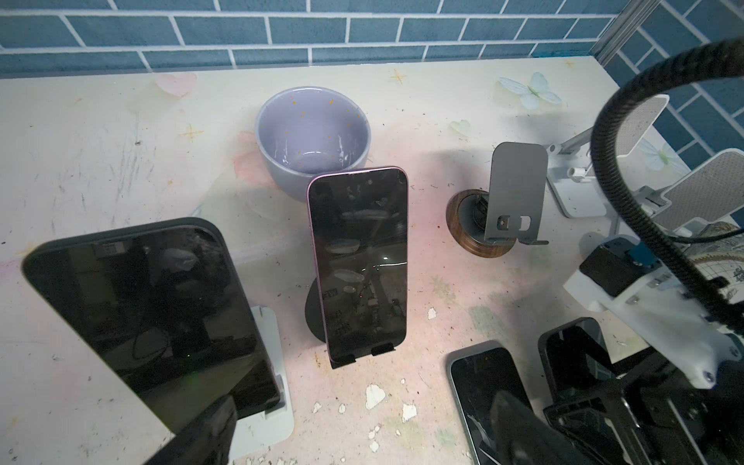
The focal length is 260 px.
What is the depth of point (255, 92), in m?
0.39
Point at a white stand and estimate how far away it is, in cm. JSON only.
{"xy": [264, 428], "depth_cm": 22.5}
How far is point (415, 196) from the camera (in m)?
0.35
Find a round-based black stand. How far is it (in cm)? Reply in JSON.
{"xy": [314, 317], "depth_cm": 26.9}
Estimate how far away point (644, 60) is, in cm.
53.2
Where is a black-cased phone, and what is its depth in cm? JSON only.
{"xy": [357, 202], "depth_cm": 17.6}
